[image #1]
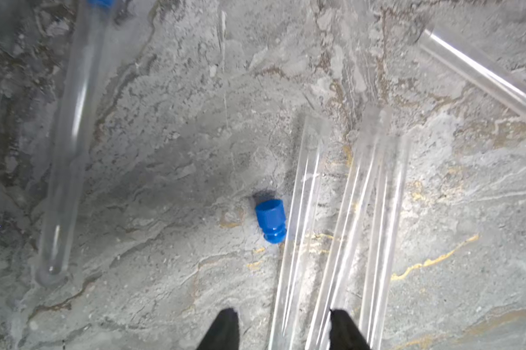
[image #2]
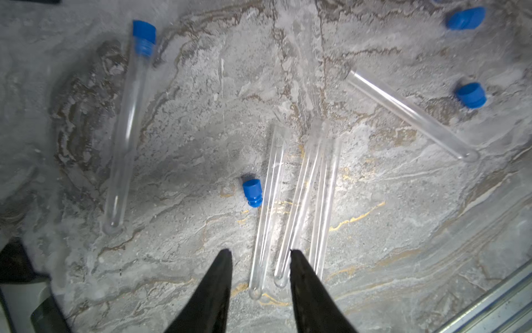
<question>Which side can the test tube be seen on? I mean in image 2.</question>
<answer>Right</answer>
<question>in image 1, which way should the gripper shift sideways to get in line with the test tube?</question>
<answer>Right</answer>
